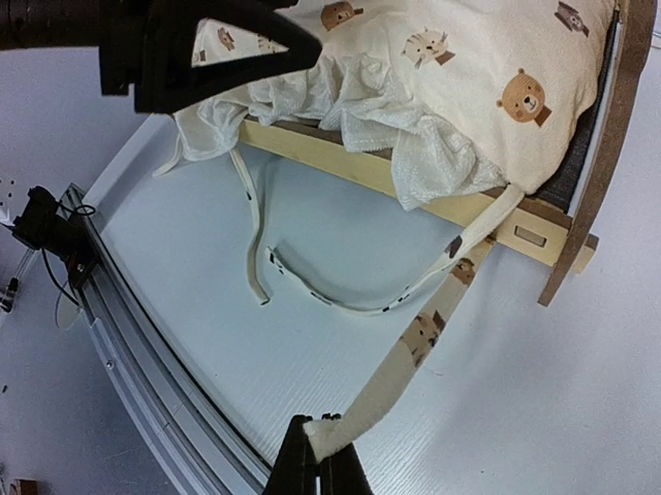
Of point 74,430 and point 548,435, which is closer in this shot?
point 548,435

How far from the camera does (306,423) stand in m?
0.083

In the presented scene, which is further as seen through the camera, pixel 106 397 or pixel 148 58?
pixel 106 397

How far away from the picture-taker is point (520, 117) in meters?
0.155

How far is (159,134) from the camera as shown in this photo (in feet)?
1.975

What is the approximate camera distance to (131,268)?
0.450 meters

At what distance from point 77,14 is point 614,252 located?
390 mm

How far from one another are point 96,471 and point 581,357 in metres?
0.514

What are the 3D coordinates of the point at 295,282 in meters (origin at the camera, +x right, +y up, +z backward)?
(-0.026, -0.032, -0.337)

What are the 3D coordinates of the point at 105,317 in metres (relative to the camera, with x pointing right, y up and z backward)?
(-0.295, -0.094, -0.414)

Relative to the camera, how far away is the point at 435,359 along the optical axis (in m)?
0.256

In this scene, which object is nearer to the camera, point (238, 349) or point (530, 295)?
point (530, 295)

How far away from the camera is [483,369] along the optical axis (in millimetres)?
238

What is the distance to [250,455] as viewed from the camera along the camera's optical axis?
0.873 feet

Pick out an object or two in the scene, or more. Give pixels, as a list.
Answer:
- tie (413, 347)

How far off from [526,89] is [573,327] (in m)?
0.183

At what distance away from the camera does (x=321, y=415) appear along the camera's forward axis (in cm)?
26.9

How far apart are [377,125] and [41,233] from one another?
1.712 ft
